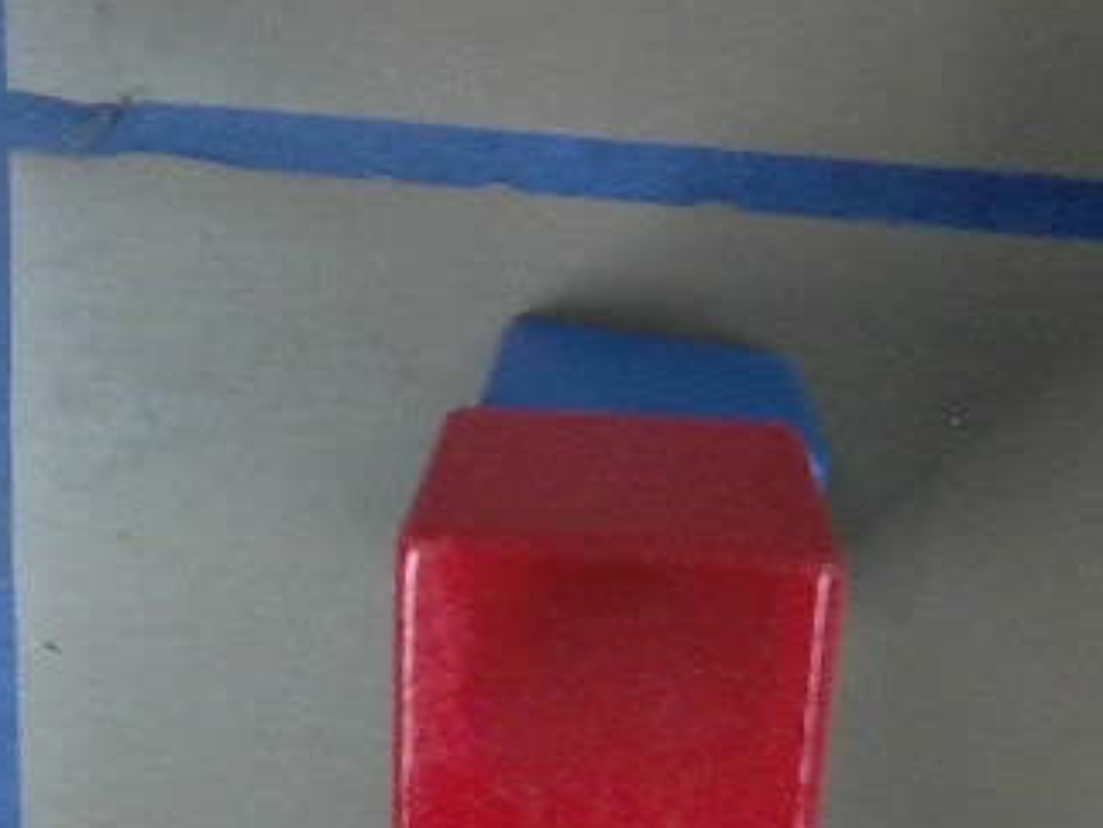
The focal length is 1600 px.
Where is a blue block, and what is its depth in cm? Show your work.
Position in the image: (658, 372)
Opposite edges: (499, 346), (819, 426)
Span in the image = √((819 − 499)² + (426 − 346)²) = 330 px
Real span ≈ 5.3 cm
Distance = focal length × real span / span in the image = 1600 × 5.3 / 330 = 25.7 cm
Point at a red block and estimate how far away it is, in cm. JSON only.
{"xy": [613, 678], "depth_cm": 17.7}
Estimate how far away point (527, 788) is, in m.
0.18
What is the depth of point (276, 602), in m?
0.29
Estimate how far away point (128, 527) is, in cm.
28.5
